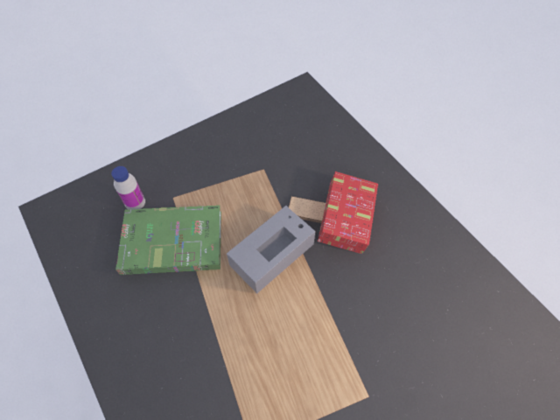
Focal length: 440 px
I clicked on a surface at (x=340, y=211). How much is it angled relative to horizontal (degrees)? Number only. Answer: 9
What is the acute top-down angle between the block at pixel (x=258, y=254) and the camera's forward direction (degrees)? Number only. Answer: 47
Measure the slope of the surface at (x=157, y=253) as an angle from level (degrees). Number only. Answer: 0
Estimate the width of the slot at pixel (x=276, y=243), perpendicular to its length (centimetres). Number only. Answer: 3.6
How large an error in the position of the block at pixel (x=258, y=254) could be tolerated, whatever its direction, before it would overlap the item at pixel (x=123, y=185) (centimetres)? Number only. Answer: 23.7
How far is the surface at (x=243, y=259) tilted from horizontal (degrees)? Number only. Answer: 0
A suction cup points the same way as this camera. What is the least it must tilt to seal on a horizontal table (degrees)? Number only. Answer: 32
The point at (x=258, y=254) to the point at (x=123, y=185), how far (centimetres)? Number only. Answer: 30.0
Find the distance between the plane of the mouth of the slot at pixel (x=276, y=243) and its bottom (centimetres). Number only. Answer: 3.0
